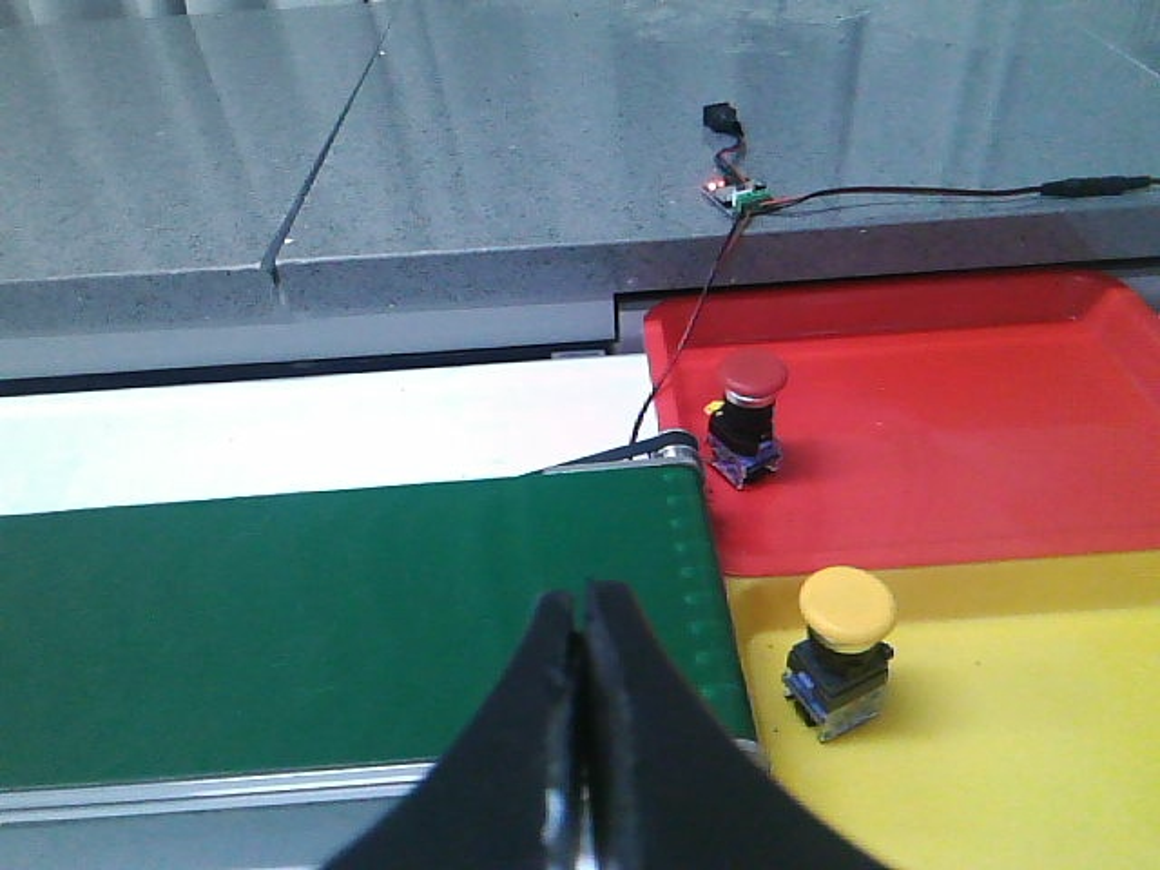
The physical width of the yellow button at x=847, y=606 comes out to 3.7 cm.
